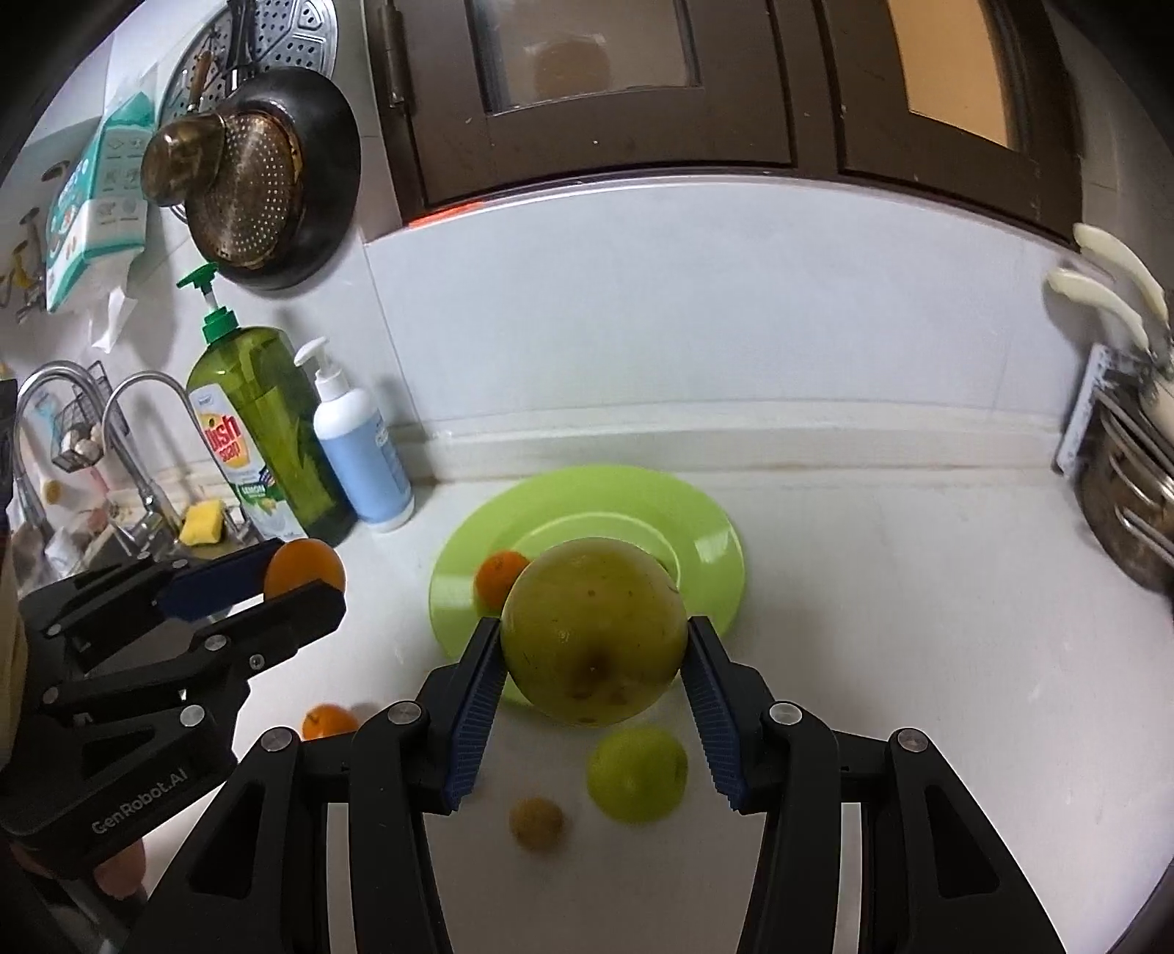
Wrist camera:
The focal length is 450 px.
Operator: Compare the large yellow-green round fruit at pixel x=593, y=621 with the green dish soap bottle at pixel x=254, y=405: which one is closer to the camera?
a: the green dish soap bottle b: the large yellow-green round fruit
Robot: b
Operator: Set the gripper width for the large yellow-green round fruit at pixel x=593, y=621: how wide is it?
a: 0.103 meters b: 0.044 meters c: 0.067 meters d: 0.029 meters
Robot: b
